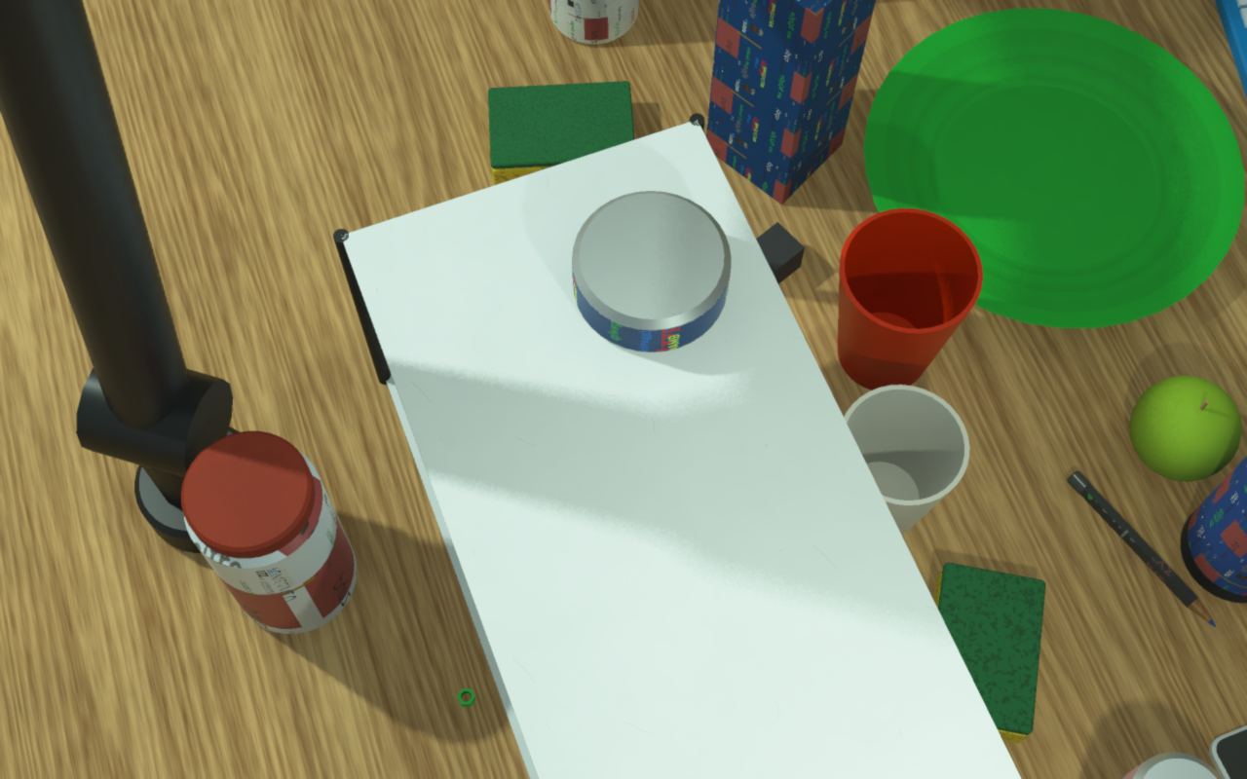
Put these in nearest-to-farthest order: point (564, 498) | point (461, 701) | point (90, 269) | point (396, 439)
point (90, 269) → point (564, 498) → point (461, 701) → point (396, 439)

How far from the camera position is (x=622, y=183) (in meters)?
0.895

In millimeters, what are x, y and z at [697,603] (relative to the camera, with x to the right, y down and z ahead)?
(37, 107, 791)

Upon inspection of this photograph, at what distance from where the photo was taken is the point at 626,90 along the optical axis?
1.115m

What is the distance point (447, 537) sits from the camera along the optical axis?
997 millimetres

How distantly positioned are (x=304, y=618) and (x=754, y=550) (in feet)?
0.991

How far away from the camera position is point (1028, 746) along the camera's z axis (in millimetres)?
948

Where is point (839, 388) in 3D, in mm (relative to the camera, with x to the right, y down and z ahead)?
(144, -1, 1048)

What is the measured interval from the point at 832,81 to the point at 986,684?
392mm

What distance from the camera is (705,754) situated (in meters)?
0.759

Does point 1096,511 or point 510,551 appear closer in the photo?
point 510,551

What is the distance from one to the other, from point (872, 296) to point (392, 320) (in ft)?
1.150

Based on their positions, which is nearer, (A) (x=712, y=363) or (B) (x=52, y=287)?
(A) (x=712, y=363)

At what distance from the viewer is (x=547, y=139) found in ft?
3.601

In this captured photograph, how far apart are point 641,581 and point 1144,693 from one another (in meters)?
0.363

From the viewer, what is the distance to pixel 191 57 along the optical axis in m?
1.158

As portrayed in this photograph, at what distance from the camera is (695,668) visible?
77.7 centimetres
